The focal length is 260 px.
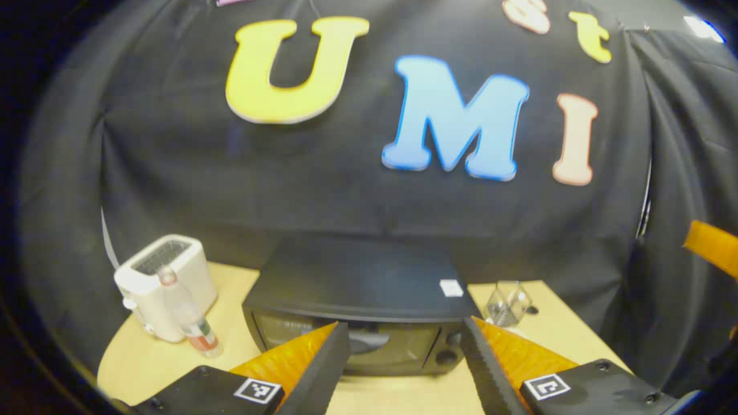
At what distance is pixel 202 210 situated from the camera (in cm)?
63.8

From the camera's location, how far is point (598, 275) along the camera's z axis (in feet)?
2.416

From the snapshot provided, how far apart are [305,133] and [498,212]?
56.4cm

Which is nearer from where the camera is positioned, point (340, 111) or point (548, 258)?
point (340, 111)

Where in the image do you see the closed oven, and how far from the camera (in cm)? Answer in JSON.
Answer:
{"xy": [358, 311], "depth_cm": 31.7}

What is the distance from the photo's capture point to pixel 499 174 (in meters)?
0.631

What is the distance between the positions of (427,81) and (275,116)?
1.269 ft

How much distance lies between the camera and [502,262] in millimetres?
704

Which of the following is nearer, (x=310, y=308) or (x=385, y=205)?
(x=310, y=308)

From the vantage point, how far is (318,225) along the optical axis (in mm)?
659

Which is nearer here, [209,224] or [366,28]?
[366,28]

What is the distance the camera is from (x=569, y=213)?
0.655 m

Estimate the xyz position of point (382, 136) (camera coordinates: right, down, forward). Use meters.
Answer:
(0.031, -0.194, 0.603)

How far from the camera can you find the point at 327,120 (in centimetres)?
58.8

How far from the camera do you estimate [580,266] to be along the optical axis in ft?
2.377

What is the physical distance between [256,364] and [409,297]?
0.963ft

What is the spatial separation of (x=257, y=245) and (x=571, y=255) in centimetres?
104.5

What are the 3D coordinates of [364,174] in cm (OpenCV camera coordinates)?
(-1.3, -9.1, 62.8)
